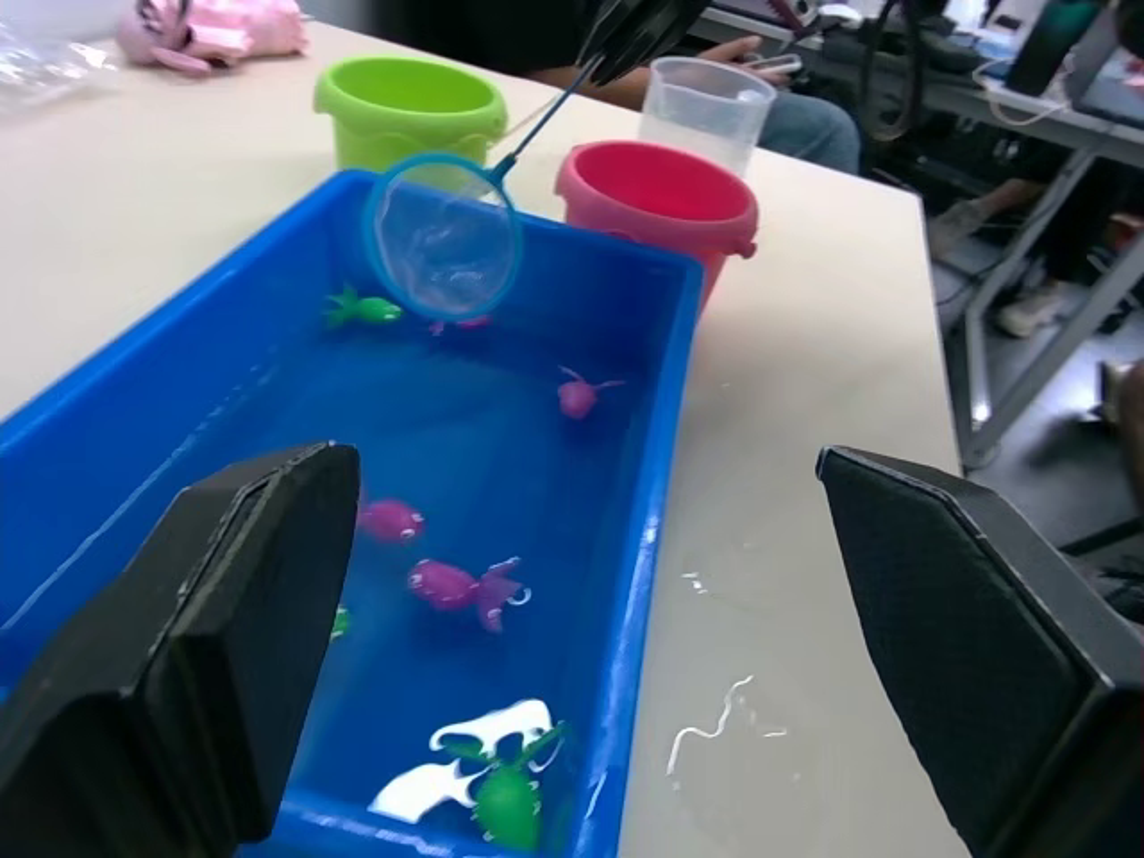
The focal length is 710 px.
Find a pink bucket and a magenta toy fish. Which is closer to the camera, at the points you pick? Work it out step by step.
Pink bucket: at (665, 197), depth ≈ 46.0 cm
Magenta toy fish: at (438, 581), depth ≈ 24.8 cm
Compare the depths: 24.8 < 46.0
Closer: magenta toy fish
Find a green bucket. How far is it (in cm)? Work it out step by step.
Pixel: (383, 120)
Edges: (331, 114), (506, 114)
Span in pixels = 506 - 331 = 175 px
Actual span ≈ 10.8 cm
Depth = focal length × actual span / span in pixels = 710 × 10.8 / 175 = 43.8 cm
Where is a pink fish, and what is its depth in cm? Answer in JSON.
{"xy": [386, 519], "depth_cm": 26.9}
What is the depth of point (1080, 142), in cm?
101.1
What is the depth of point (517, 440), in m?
0.323
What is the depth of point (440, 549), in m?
0.266
